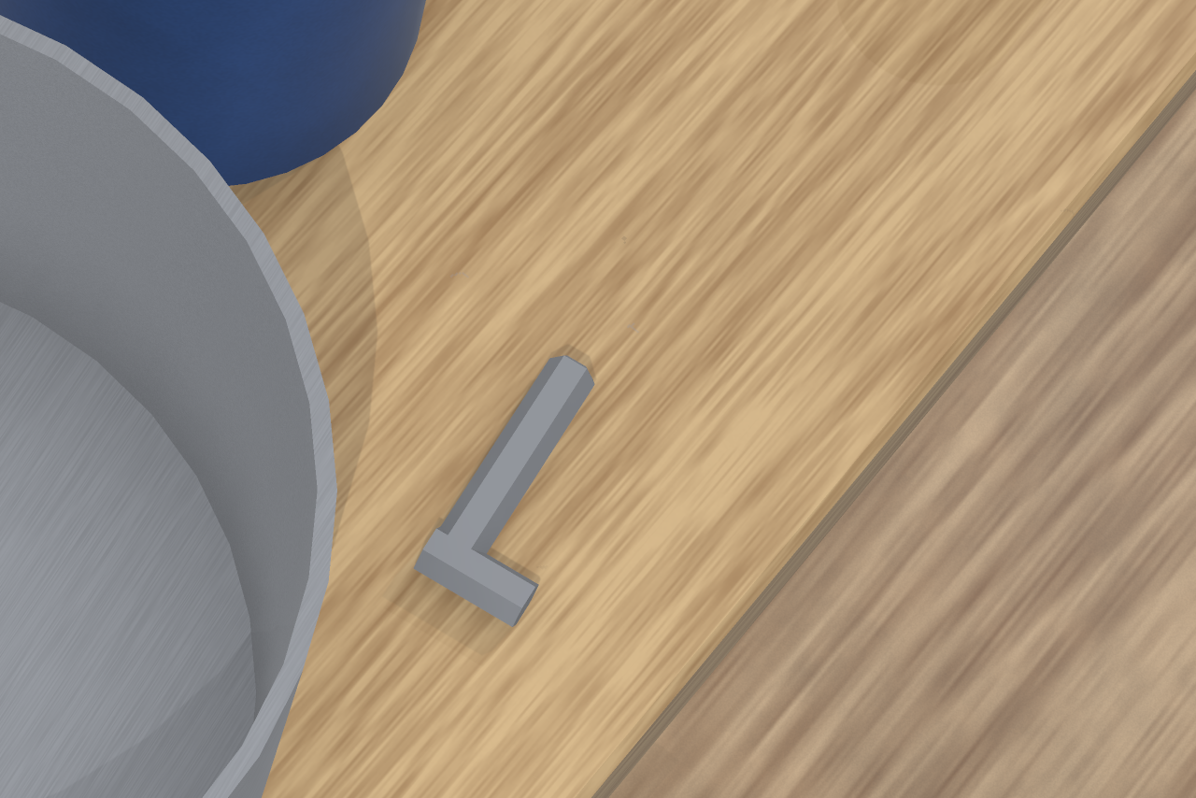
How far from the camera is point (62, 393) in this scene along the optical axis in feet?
2.432

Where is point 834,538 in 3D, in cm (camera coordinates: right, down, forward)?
(9.8, 5.8, 175.8)

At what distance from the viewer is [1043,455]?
1.788 metres

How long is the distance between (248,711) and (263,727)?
0.320ft

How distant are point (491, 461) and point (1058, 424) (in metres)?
1.071

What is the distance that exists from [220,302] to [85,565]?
0.070 meters

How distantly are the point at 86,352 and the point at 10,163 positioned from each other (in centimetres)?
5.4

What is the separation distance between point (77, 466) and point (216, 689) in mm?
47

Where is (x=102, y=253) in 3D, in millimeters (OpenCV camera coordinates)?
(-82, -24, 710)

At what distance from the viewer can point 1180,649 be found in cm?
176.1

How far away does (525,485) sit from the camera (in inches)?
29.37

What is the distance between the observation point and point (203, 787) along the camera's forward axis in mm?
716

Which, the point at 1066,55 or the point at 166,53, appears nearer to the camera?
the point at 166,53

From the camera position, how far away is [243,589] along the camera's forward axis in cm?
73.0

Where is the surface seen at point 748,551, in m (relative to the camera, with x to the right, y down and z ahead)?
(0.027, 0.027, 0.753)

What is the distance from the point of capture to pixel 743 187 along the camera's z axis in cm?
78.2

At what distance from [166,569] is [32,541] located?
2.3 centimetres

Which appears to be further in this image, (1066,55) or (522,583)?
(1066,55)

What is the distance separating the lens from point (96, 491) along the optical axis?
2.411 ft

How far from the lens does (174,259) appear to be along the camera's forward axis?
0.690 meters

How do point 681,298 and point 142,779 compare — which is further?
point 681,298
